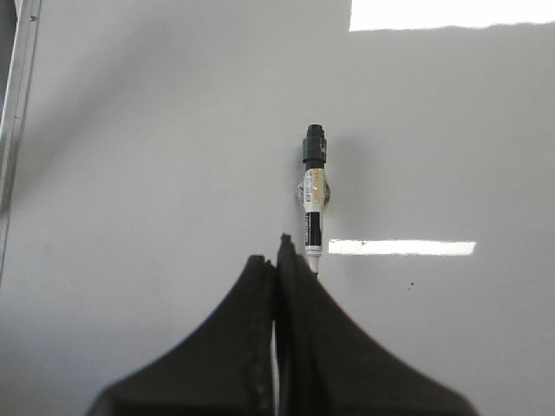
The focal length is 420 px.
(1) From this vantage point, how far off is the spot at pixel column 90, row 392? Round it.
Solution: 35 cm.
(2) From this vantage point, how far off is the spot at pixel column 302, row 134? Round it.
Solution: 40 cm.
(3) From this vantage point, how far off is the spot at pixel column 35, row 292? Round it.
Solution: 38 cm.
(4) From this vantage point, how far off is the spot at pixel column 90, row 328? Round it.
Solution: 37 cm.
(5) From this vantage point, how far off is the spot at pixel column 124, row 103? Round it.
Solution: 42 cm.
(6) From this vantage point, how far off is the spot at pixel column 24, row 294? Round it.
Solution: 38 cm.
